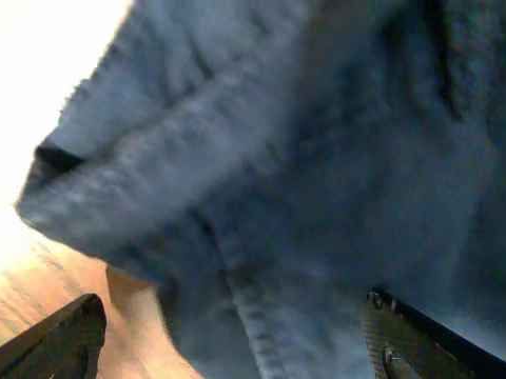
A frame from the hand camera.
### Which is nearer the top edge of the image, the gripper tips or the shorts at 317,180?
the shorts at 317,180

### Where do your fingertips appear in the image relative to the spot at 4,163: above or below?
below

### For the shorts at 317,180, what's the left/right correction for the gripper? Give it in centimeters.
right: 2.3 cm

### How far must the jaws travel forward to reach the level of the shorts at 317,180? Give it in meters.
about 0.012 m

